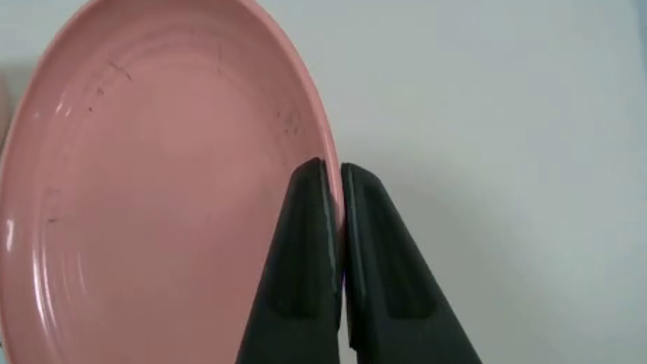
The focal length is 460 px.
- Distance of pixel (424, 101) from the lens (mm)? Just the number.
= 377
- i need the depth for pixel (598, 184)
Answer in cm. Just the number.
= 33.6
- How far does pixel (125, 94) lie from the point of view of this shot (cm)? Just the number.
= 17.7
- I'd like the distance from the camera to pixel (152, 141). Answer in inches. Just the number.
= 6.8
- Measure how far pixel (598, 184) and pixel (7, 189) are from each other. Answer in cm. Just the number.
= 36.2
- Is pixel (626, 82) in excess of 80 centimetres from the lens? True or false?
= false
